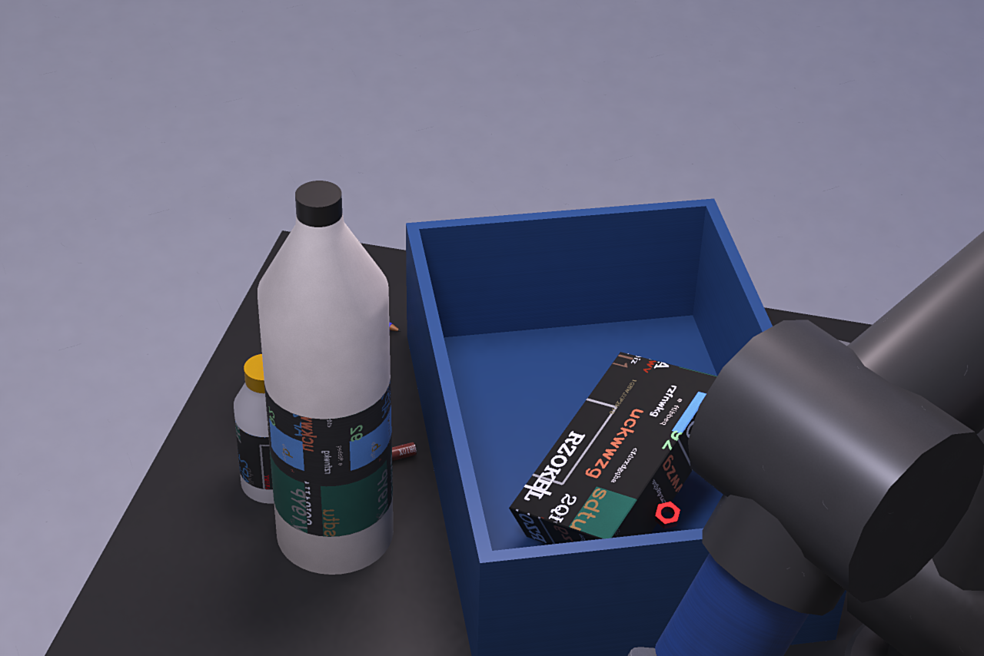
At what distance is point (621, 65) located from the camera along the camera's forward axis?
3027 mm

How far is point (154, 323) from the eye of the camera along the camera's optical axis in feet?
8.064

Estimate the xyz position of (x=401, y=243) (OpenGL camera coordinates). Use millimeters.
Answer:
(-135, 127, -2616)

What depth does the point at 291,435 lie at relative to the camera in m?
1.209

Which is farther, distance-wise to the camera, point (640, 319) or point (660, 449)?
point (640, 319)

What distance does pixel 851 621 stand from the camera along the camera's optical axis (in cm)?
126.4

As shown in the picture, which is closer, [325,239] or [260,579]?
[325,239]

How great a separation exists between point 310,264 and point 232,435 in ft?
1.021

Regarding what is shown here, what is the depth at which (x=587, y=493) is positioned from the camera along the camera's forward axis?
127.3 centimetres

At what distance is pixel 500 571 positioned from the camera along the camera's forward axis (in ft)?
3.761

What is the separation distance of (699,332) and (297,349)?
0.470m

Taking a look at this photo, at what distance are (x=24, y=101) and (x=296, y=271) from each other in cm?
190.6

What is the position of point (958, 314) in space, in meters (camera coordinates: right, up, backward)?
(0.237, 0.007, -0.889)

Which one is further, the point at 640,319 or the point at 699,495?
the point at 640,319

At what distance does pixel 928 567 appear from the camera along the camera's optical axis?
1.108 meters

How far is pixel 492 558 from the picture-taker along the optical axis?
1141mm

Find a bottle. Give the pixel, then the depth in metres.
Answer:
(327,390), 1.174 metres

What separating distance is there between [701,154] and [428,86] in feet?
1.591
